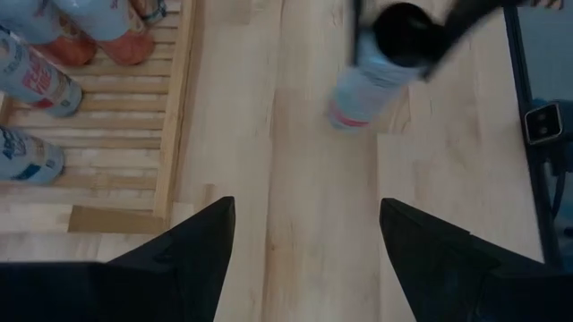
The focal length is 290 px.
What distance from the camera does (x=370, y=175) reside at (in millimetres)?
375

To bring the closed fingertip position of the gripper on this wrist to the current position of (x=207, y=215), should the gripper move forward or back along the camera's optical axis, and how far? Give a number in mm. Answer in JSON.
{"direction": "back", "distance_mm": 24}

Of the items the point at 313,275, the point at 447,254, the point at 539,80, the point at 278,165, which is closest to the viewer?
the point at 447,254

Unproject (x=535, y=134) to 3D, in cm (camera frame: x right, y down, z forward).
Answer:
(31.4, -3.7, 36.4)

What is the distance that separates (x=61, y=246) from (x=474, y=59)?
0.610 m

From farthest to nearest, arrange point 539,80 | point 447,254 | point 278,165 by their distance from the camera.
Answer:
point 539,80
point 278,165
point 447,254

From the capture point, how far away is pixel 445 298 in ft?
0.236

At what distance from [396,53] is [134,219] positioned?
10.88 inches

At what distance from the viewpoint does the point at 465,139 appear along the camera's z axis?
0.388 m

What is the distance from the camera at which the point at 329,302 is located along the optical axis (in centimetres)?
33.7

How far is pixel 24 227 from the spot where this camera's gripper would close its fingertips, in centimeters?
20.8

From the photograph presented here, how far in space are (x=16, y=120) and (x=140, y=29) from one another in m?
0.212

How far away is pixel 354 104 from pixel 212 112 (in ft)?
0.655

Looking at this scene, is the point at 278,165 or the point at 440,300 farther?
the point at 278,165

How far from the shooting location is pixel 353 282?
343mm

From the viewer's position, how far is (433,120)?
39.4 cm

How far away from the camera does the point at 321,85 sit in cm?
40.7

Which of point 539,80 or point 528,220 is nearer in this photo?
point 528,220

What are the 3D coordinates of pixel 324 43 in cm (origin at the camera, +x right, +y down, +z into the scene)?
(5.3, -17.7, 42.4)

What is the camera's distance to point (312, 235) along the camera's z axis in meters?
0.356

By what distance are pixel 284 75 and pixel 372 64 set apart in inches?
7.89

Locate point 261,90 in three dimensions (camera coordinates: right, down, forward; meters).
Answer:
(-0.037, -0.102, 0.405)

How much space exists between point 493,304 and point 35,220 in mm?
254

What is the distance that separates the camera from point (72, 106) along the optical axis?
0.383m

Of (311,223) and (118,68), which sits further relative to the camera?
(118,68)

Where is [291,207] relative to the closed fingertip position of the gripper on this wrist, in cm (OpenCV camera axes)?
(-0.6, 3.5, 25.5)

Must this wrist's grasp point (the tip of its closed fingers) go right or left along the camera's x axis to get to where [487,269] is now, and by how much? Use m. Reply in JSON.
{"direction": "right", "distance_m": 0.031}
